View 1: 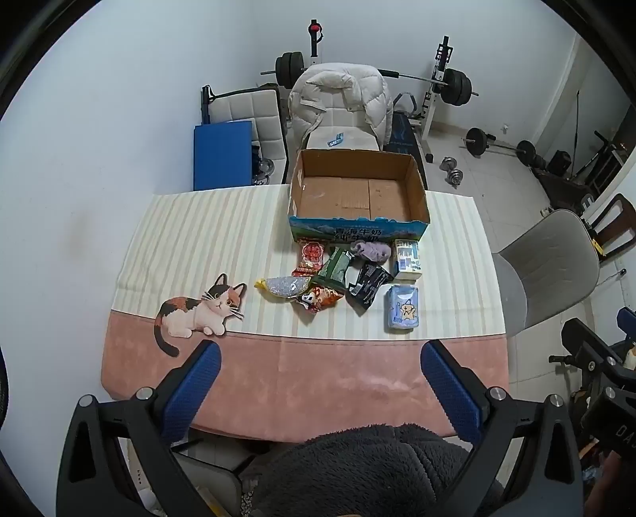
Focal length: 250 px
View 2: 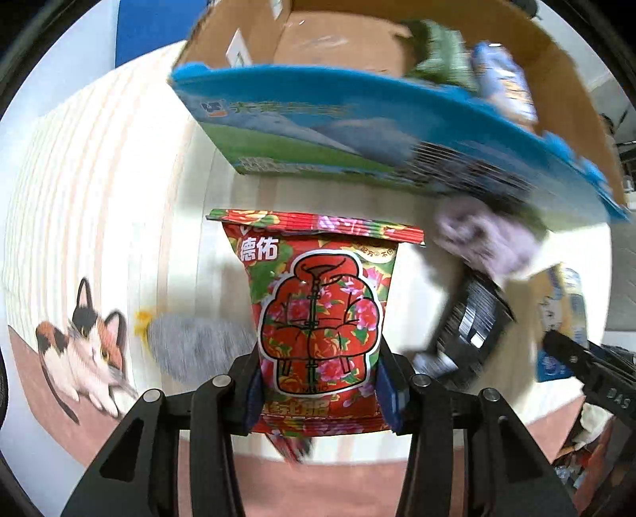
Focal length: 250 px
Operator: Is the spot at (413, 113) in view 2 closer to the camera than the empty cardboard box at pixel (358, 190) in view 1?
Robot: yes
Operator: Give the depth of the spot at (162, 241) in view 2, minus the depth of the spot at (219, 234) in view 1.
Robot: -50.1 cm
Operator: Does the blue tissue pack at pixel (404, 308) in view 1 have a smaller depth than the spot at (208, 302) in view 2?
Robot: no
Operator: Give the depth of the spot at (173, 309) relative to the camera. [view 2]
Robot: around 18.1 cm
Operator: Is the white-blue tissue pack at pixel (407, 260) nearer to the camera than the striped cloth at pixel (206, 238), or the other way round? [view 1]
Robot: the white-blue tissue pack
